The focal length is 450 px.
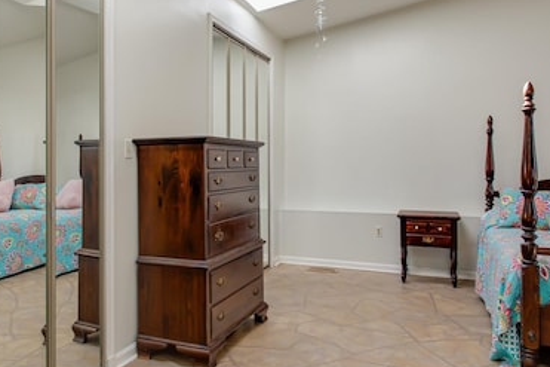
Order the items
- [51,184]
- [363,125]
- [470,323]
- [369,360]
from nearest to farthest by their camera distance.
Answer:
[51,184]
[369,360]
[470,323]
[363,125]

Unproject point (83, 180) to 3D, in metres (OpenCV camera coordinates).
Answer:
(-0.99, -0.02, 2.25)

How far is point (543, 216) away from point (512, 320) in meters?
1.64

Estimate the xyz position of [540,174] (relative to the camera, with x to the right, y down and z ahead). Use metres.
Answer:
(2.48, -0.09, 4.43)

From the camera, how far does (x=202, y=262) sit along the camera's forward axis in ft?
8.26

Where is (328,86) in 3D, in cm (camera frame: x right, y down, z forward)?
(59, -108, 505)

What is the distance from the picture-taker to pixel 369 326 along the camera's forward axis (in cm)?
329

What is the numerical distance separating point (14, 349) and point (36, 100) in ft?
3.62

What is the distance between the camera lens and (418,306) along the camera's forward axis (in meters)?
3.75

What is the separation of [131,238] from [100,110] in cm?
76

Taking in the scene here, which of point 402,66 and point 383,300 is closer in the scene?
point 383,300

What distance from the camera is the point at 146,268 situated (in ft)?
8.58

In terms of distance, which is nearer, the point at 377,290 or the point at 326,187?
the point at 377,290

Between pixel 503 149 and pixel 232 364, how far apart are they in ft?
11.1

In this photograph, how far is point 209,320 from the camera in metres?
2.53

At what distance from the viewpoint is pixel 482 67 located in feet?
15.0

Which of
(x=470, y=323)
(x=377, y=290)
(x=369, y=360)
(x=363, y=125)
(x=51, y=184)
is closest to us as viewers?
(x=51, y=184)

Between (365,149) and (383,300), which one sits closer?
(383,300)

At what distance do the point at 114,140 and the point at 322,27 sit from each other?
3284mm

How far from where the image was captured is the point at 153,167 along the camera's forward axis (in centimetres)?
260

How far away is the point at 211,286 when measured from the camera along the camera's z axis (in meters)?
2.54

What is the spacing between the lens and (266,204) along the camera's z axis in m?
4.79

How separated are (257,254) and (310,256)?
200cm
